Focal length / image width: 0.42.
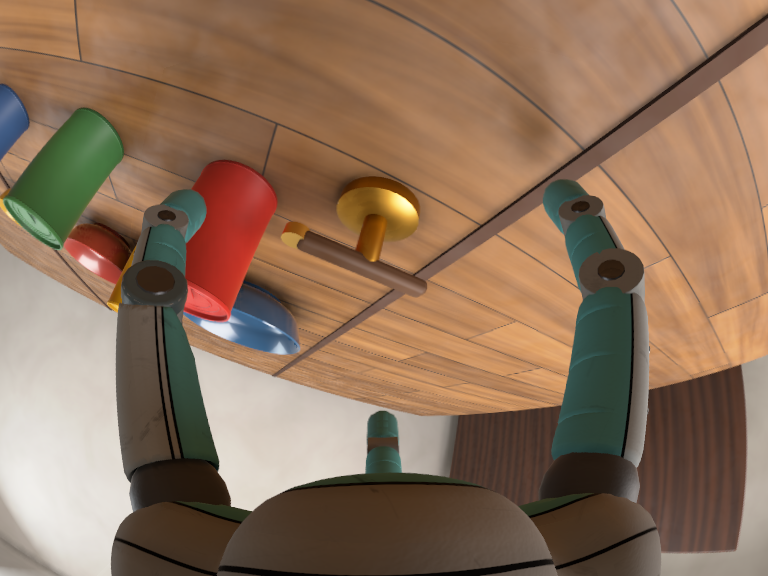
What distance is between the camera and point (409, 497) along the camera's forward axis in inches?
1.08

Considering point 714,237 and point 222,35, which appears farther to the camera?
point 714,237

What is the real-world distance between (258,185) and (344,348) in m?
0.384

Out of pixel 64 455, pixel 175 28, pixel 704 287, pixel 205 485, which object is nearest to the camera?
pixel 205 485

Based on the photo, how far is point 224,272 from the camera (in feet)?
0.591

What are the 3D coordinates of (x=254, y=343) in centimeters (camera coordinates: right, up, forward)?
(-20.1, -8.6, 47.3)

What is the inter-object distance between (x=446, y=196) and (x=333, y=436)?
1616 mm

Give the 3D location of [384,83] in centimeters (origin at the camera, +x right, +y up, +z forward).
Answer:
(0.0, 9.9, 13.6)

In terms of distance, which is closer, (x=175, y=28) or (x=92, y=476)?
(x=175, y=28)

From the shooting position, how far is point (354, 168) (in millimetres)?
191

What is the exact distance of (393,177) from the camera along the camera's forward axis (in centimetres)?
19.3

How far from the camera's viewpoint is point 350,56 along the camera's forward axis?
12.5 centimetres

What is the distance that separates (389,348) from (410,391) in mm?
346

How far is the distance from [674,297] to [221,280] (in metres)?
0.384

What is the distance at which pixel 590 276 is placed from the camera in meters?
0.083

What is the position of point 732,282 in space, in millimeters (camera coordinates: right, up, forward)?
(332, 5, 181)

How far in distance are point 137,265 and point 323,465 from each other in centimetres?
168.0

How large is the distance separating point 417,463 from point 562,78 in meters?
1.943

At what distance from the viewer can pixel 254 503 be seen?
1244 mm

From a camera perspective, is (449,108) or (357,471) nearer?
(449,108)

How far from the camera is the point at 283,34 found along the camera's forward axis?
116mm

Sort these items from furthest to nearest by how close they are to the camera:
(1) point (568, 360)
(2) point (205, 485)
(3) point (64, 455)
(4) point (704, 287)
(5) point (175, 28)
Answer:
1. (3) point (64, 455)
2. (1) point (568, 360)
3. (4) point (704, 287)
4. (5) point (175, 28)
5. (2) point (205, 485)

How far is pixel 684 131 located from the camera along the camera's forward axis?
10.4cm
